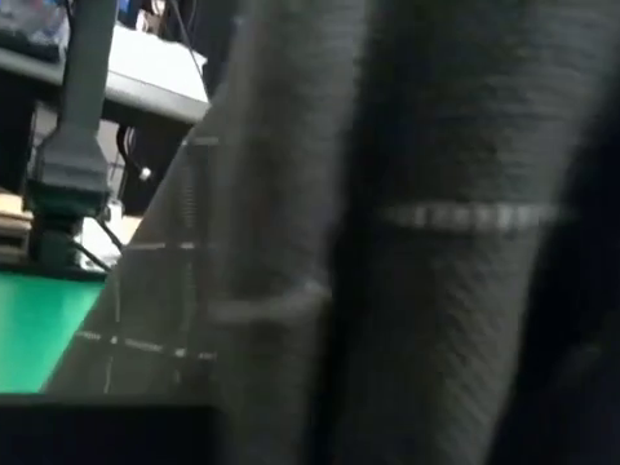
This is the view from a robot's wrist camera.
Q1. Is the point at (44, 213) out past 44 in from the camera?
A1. no

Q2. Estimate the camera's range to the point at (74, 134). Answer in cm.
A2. That's 43.5 cm.

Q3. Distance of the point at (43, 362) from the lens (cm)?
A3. Roughly 38.5 cm.

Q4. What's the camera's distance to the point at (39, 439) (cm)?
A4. It's about 3.5 cm away.

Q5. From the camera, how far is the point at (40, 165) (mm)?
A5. It's about 419 mm away.

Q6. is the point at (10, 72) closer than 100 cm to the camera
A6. yes

